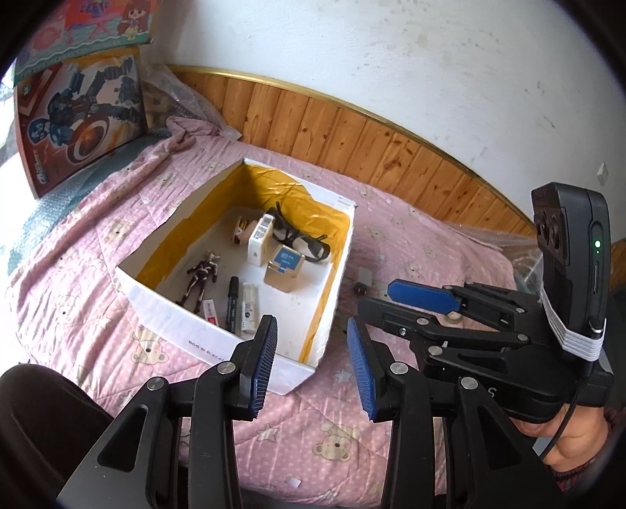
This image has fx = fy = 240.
Q: Order point (344, 334) and point (488, 134) by distance to the camera: which is closest? Answer in a sentence.
A: Point (344, 334) is nearer.
Q: Tell me the distance from the camera to point (223, 313). I need it in meters. Answer in a sentence.
A: It's 0.33 m away.
Q: is the camera less than 0.1 m away from point (199, 395)
(Y/N)
A: Y
Q: Along the optical axis, what's the offset from point (222, 334) to point (169, 352) in meters? Answer in a sentence.
A: That's about 0.07 m.
Q: How far away from the viewer does point (419, 257) sit in meters? Tell me briefly.
A: Roughly 0.59 m.
